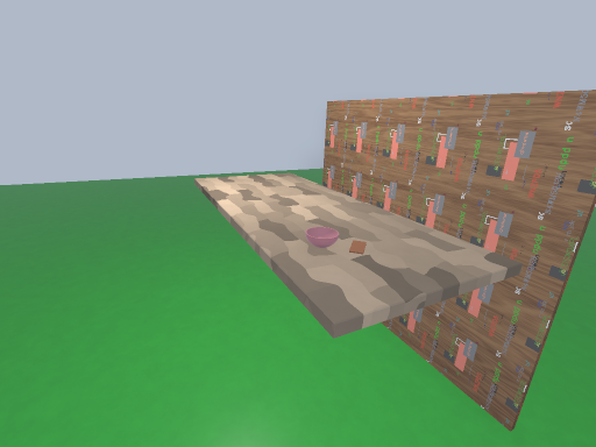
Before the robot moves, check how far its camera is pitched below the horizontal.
Approx. 19 deg.

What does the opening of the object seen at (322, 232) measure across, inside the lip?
Approx. 7.7 centimetres.

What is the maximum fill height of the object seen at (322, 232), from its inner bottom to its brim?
Approx. 2.3 centimetres.

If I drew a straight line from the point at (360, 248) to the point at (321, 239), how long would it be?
Approx. 9.9 centimetres.

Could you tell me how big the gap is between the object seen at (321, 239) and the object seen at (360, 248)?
Approx. 3.5 centimetres.

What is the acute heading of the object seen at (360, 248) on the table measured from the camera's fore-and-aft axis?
Approx. 17 deg.

